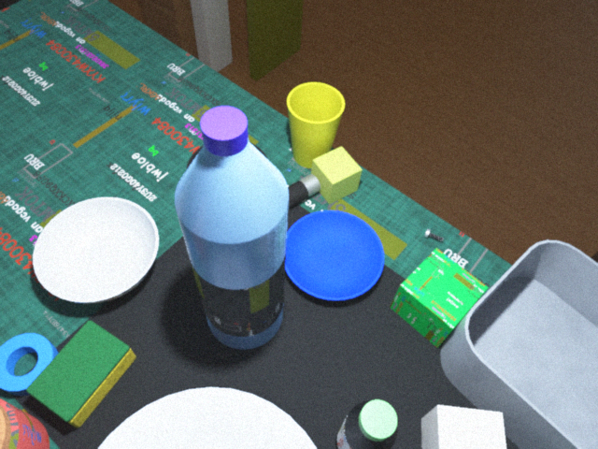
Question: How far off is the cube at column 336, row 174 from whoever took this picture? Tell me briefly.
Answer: 64.3 centimetres.

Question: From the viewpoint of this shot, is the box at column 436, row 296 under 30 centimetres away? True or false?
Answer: false

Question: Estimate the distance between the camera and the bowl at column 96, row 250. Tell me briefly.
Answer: Roughly 61.4 centimetres.

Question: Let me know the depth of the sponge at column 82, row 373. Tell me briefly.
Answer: Somewhere near 50.3 centimetres.

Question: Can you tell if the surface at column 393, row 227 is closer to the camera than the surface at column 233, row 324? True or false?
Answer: false

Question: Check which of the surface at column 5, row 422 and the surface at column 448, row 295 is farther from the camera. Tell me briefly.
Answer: The surface at column 448, row 295 is deeper.

